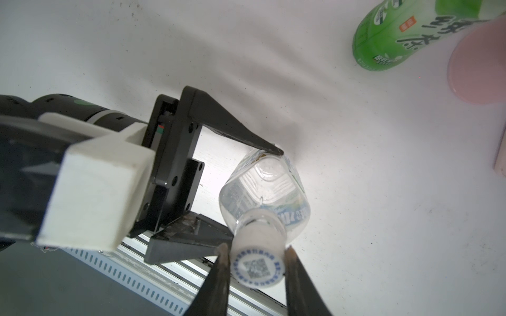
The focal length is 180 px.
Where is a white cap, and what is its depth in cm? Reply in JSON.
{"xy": [257, 250], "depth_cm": 8.1}
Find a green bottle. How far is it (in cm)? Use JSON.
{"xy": [403, 25], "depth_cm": 15.6}
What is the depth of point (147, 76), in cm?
28.0
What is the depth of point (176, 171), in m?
0.137
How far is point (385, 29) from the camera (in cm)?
17.7
